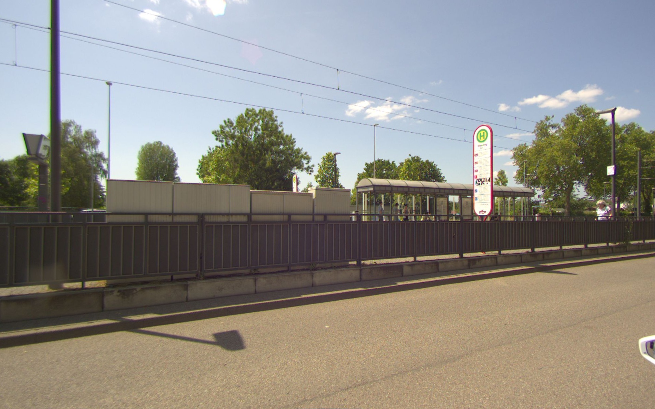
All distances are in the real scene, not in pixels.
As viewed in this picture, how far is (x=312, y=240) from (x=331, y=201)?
0.78 m

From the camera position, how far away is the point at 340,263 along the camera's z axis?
6.20 meters

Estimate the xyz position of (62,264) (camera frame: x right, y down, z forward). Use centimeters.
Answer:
(-334, 70, 420)

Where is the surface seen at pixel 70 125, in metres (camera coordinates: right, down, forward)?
(-39.22, -11.82, 50.77)

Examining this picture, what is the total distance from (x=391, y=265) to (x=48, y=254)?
535 cm

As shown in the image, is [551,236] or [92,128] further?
[92,128]

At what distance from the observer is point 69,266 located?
167 inches

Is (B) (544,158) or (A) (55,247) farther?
(B) (544,158)

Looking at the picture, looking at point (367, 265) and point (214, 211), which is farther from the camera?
point (367, 265)

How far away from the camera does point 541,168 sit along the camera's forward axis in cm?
5277

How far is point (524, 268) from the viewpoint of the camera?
7944mm

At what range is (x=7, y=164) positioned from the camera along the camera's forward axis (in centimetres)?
4736

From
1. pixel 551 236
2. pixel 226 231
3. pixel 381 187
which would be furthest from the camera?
pixel 381 187

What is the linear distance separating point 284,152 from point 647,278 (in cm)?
5212

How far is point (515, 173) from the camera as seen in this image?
62212 millimetres

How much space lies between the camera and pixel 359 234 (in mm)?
6398

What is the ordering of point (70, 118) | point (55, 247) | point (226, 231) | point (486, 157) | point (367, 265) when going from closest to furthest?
point (55, 247)
point (226, 231)
point (367, 265)
point (486, 157)
point (70, 118)

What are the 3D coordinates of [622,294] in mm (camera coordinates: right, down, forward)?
(5150, 1486, 5921)

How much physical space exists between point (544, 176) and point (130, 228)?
206ft

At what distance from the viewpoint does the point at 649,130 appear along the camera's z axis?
60946 millimetres

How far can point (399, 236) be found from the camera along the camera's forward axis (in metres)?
6.91

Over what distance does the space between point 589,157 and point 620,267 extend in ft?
188

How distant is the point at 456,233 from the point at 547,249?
11.7 feet
